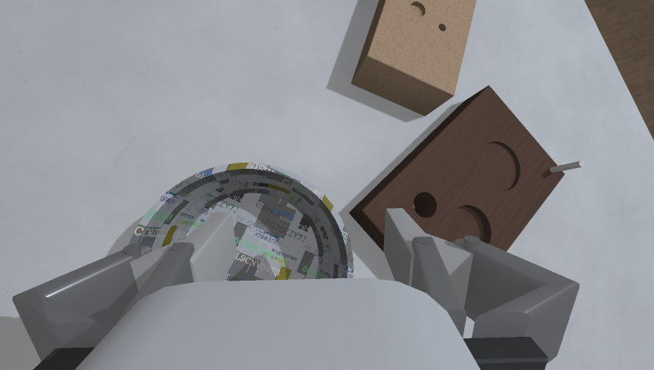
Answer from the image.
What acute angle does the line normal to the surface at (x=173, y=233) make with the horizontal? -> about 9°
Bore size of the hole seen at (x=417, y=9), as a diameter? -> about 14 mm
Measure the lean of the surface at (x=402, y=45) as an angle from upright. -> about 90°
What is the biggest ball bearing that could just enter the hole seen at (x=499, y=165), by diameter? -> about 42 mm
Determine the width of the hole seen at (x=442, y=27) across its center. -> about 7 mm
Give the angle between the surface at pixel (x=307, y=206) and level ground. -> about 81°
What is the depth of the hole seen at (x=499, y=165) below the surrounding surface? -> about 3 mm
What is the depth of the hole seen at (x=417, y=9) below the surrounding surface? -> about 4 mm
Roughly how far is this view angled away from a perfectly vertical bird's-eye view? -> about 16°
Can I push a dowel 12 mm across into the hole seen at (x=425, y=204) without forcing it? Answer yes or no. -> yes
